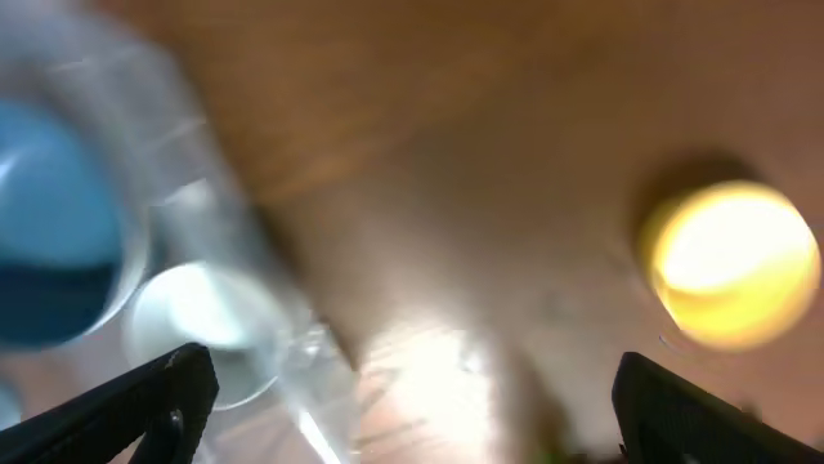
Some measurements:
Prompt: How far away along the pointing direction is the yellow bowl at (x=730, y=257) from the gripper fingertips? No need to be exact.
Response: Still 10 inches.

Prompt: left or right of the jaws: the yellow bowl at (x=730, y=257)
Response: It's right for the yellow bowl at (x=730, y=257).

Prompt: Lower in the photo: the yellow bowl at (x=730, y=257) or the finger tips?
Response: In the photo, the finger tips appear lower than the yellow bowl at (x=730, y=257).

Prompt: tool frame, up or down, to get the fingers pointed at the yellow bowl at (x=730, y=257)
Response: The gripper should go down.

